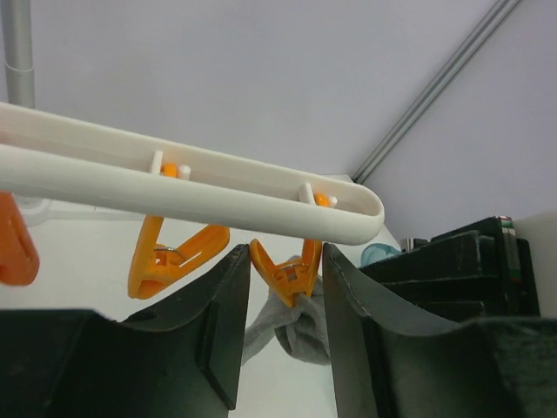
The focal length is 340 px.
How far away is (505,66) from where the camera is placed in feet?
2.388

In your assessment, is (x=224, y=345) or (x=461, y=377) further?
(x=224, y=345)

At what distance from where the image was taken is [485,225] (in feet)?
0.530

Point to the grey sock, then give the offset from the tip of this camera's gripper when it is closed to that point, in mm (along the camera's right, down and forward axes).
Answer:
(305, 335), offset (11, 47, 29)

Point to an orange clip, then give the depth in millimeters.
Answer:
[291, 274], 152 millimeters

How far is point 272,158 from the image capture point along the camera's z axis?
2.561 feet

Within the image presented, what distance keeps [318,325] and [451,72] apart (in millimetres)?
825

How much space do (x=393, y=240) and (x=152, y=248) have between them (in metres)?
0.853

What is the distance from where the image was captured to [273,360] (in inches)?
21.09

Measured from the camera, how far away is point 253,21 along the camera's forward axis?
488 mm

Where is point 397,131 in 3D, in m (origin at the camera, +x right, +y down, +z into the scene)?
(0.311, -0.213, 0.922)

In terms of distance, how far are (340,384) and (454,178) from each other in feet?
2.795

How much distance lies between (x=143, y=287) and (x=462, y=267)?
14.0 centimetres

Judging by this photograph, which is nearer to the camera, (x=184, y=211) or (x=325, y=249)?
(x=184, y=211)

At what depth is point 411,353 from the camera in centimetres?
4.6

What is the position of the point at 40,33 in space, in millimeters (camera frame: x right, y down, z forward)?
(-273, -198, 379)

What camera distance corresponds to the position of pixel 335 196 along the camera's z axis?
12.8 centimetres

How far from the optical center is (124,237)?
0.555m

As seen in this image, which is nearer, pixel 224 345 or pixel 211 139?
pixel 224 345
